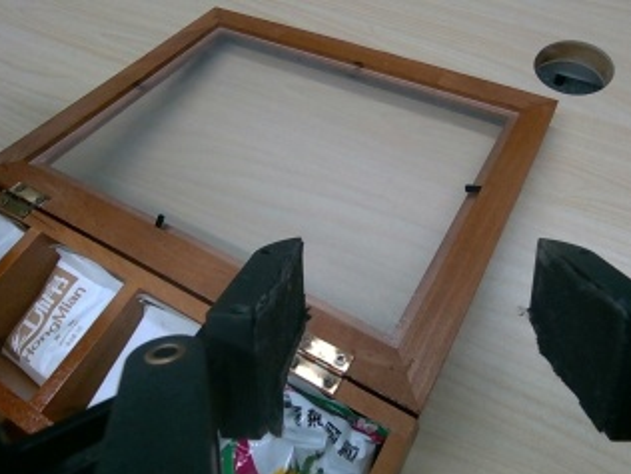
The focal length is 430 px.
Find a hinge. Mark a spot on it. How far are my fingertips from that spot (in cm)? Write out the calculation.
Where the fingertips would meet: at (414, 273), depth ≈ 11.2 cm
Hinge: at (20, 199), depth ≈ 21.2 cm
Forward = object depth - fingertip depth = 21.2 - 11.2 = 10.0 cm
Right of the fingertips ≈ -18.6 cm
Down from the fingertips ≈ -2.9 cm
Distance = sqrt(forward^2 + right^2 + down^2) = sqrt(10.0^2 + (-18.6)^2 + (-2.9)^2) = 21.3 cm
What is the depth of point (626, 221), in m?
0.23
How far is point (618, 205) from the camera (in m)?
0.23
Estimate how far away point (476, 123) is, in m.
0.27
